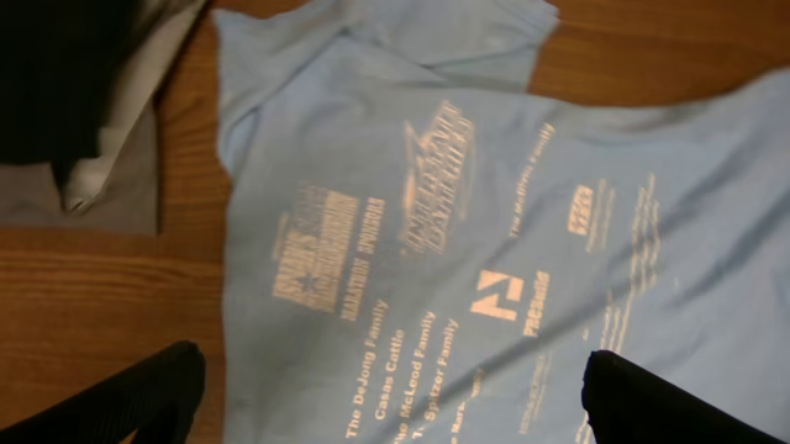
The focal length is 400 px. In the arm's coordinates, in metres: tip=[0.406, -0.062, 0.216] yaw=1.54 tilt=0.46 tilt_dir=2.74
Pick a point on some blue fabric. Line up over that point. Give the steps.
Blue fabric: pixel (486, 230)
Going straight down, the gripper lands at: (344, 257)
Error right in the image ≈ 0.117 m
Error up in the image ≈ 0.022 m
Image right, in the arm's axes = (cos(yaw), sin(yaw)) = (cos(1.54), sin(1.54)) = (0.031, 1.000)
Image up, in the arm's axes = (-sin(yaw), cos(yaw)) = (-1.000, 0.031)
Move = error right × image right + error up × image up = 0.117 × (0.031, 1.000) + 0.022 × (-1.000, 0.031) = (-0.018, 0.118) m
New position = tip + move = (0.406, -0.062) + (-0.018, 0.118) = (0.388, 0.056) m
Distance to move = √((-0.018)² + 0.118²) = 0.119 m
Lined up already (within 0.02 m)? 0.119 ≥ 0.02, so no
